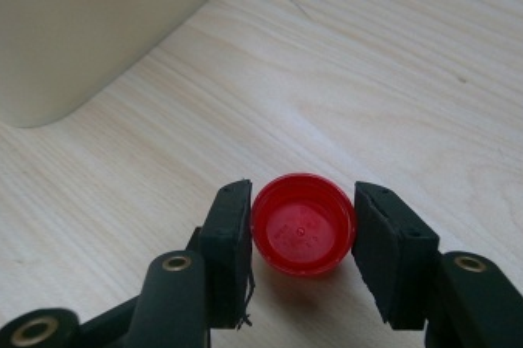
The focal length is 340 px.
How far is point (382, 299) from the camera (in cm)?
7.8
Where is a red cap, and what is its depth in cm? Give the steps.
Position in the image: (302, 214)
Edge pixels: (303, 174), (303, 274)
Apparent size = 274 − 174 = 100 px
Real size ≈ 2.7 cm
Depth = focal length × real size ÷ apparent size = 340 × 2.7 ÷ 100 = 9.2 cm
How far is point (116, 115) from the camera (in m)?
0.151
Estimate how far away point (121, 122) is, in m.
0.149
